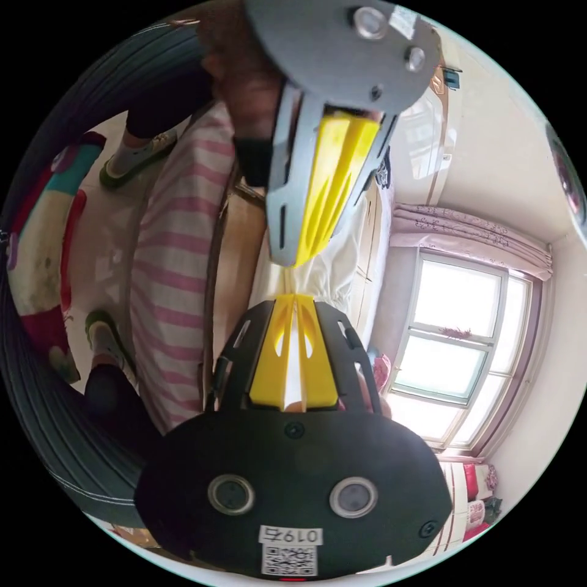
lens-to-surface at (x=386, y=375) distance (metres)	2.44
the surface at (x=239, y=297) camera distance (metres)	0.21
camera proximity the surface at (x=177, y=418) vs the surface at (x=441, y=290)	surface at (x=177, y=418)
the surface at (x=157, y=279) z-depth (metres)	0.19
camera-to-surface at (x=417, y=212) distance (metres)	2.33
